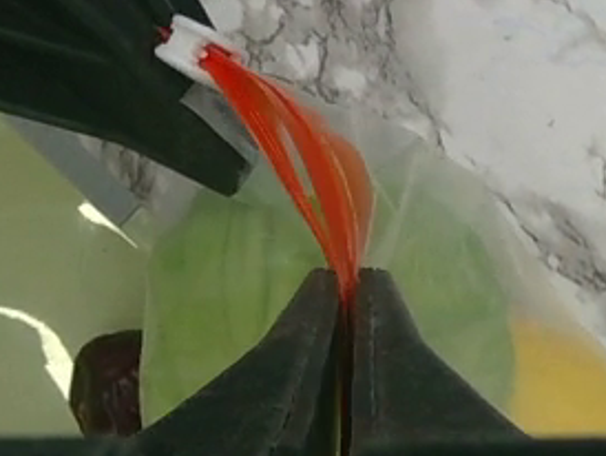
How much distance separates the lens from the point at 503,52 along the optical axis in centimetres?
38.1

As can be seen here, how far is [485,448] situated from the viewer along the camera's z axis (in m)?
0.034

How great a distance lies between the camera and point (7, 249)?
0.386m

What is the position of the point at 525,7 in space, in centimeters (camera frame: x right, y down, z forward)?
(10.2, -10.1, 38.4)

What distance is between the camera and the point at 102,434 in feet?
1.095

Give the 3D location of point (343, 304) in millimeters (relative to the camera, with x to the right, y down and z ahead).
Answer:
(6, 11, 127)

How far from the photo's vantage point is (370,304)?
4.85 inches

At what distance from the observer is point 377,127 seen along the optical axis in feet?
1.252

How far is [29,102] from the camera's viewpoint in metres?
0.195

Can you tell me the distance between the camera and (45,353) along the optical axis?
1.236ft

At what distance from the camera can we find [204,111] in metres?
0.181

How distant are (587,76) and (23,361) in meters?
0.272

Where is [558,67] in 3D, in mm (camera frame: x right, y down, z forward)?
(115, -72, 378)

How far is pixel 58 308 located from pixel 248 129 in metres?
0.224
